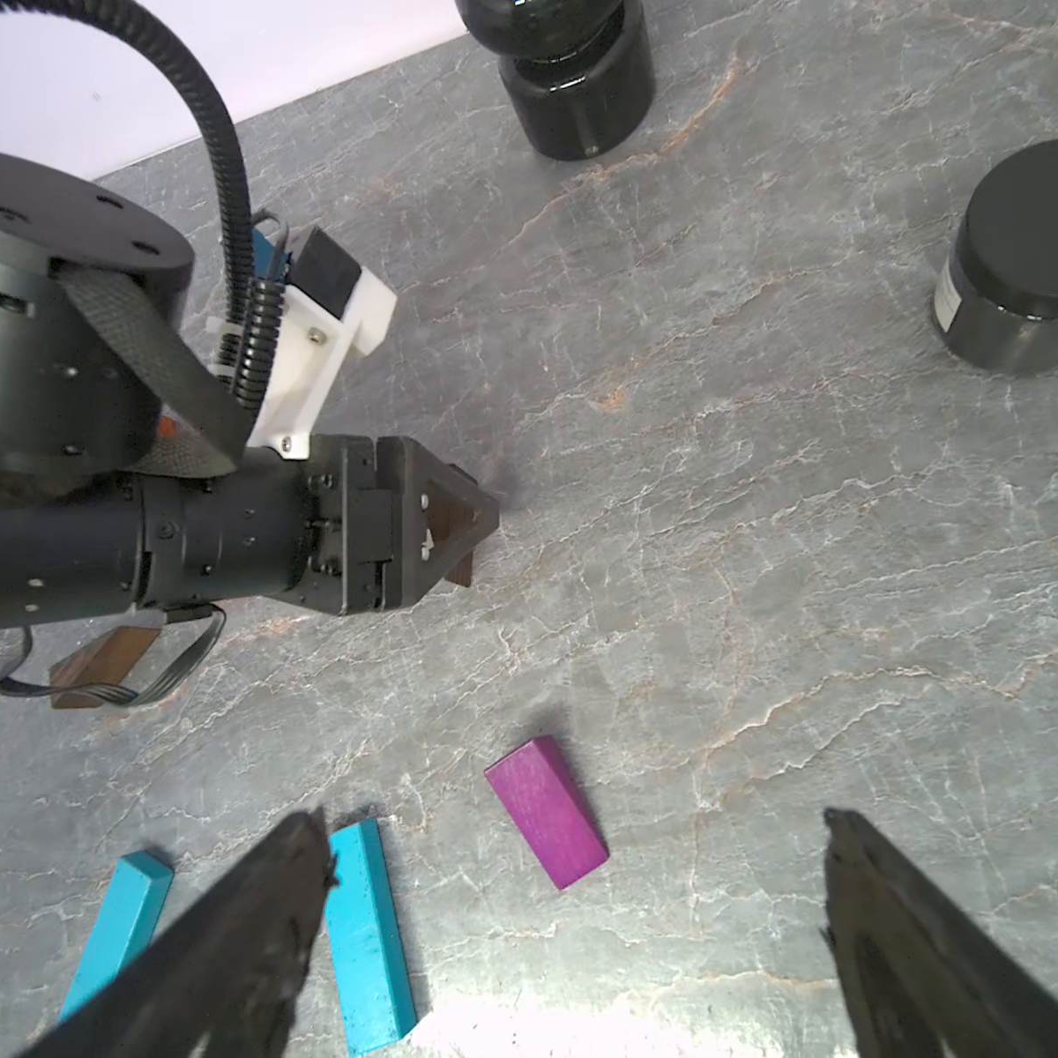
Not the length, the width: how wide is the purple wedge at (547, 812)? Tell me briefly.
About 0.034 m across.
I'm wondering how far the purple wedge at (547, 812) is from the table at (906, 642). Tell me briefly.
0.179 m
